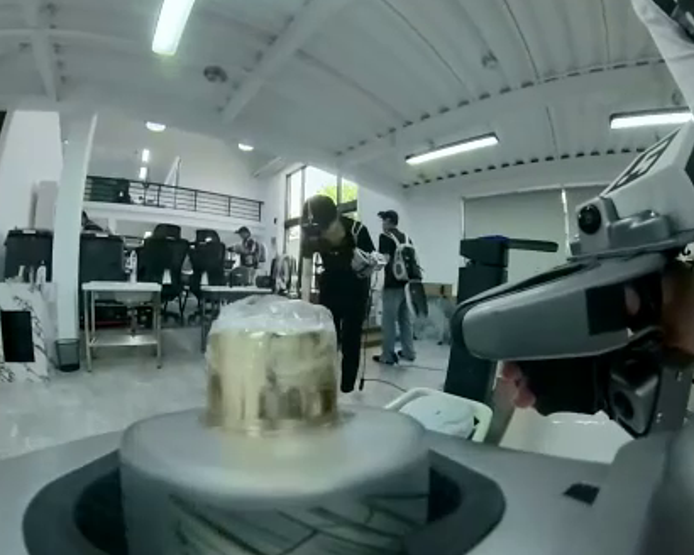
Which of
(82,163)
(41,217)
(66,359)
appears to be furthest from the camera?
(41,217)

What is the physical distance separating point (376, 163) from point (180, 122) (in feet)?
10.520

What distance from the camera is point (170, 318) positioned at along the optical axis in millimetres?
2923

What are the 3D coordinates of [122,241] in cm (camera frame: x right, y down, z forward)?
(-257.7, -50.6, 226.5)

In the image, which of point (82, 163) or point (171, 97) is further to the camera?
point (171, 97)

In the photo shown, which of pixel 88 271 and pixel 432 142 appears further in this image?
pixel 432 142

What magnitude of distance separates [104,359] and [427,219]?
5725 mm

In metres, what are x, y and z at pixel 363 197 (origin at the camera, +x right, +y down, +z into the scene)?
(0.408, -1.846, 5.969)

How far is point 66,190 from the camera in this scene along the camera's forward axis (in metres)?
1.579

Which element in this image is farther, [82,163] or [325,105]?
[325,105]

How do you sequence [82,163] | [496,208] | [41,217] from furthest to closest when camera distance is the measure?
[496,208], [41,217], [82,163]

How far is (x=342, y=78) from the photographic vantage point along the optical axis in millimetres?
2477

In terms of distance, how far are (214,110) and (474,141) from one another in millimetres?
3256

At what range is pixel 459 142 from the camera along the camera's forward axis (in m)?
3.150

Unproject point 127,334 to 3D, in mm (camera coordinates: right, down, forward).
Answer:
(-2380, 604, 2100)

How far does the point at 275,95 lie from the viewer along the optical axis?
2.644 metres

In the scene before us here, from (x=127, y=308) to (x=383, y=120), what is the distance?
13.556ft

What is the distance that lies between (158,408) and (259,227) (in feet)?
18.157

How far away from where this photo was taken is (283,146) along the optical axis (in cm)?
358.8

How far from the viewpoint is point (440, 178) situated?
197.86 inches

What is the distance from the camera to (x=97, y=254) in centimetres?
199.6

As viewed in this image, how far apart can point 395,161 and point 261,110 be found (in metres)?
2.435

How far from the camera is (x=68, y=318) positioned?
1.562 meters
